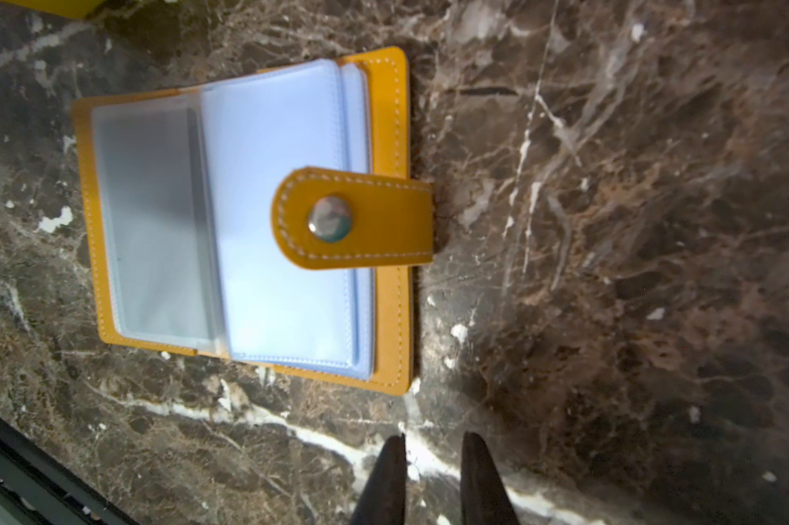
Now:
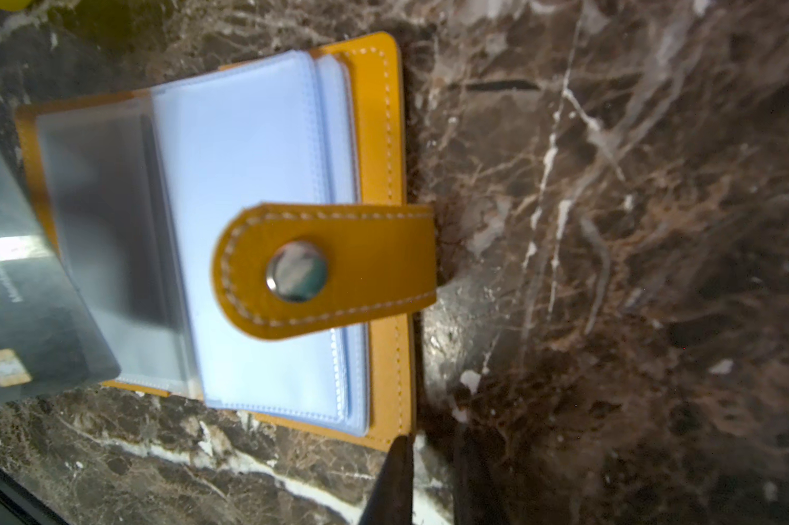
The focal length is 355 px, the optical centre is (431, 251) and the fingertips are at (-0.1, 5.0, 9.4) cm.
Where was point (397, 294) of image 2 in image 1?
[402, 249]
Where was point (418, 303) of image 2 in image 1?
[418, 259]
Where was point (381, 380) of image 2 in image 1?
[384, 331]
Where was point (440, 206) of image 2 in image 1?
[437, 187]
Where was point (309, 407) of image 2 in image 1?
[322, 355]
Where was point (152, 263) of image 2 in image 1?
[189, 234]
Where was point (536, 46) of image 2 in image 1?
[515, 61]
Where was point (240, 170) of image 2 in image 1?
[273, 155]
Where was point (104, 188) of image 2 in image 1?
[150, 170]
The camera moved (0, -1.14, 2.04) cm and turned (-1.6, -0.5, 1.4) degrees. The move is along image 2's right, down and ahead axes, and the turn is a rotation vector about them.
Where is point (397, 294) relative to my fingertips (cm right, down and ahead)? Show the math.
Match in image 1: (402, 249)
Lens distortion: small
Without the rotation = (402, 249) rotated by (1.6, 0.5, -1.4) degrees = (405, 240)
Shift in y = 240 - 294 = -54 px
Pixels from centre = 240 - 251 = -11 px
Depth = (focal length * move down - pixels from centre * move ahead) / shift = (355 * (-1.14) - (-11) * 2.04) / (-54) = (-404.7 - (-22.44)) / (-54) = -382.26 / (-54) = 7.1 cm
Right of the camera = (x - centre x) * depth / focal length = (397 - 431) * 7.1 / 355 = -0.7 cm
Down from the camera = (y - centre y) * depth / focal length = (294 - 251) * 7.1 / 355 = 0.9 cm
Offset = (right, down, depth) - fingertips = (-0.7, 0.9, 7.1) - (-0.1, 5.0, 9.4) = (-0.6, -4.1, -2.3) cm
Between the fingers? no
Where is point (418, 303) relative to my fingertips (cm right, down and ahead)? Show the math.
Match in image 1: (418, 259)
Lens distortion: small
Without the rotation = (418, 259) rotated by (1.6, 0.5, -1.4) degrees = (421, 249)
Shift in y = 249 - 303 = -54 px
Pixels from centre = 249 - 251 = -2 px
Depth = (focal length * move down - pixels from centre * move ahead) / shift = (355 * (-1.14) - (-2) * 2.04) / (-54) = (-404.7 - (-4.08)) / (-54) = -400.62 / (-54) = 7.4 cm
Right of the camera = (x - centre x) * depth / focal length = (418 - 431) * 7.4 / 355 = -0.3 cm
Down from the camera = (y - centre y) * depth / focal length = (303 - 251) * 7.4 / 355 = 1.1 cm
Offset = (right, down, depth) - fingertips = (-0.3, 1.1, 7.4) - (-0.1, 5.0, 9.4) = (-0.2, -3.9, -2.0) cm
Between the fingers? no
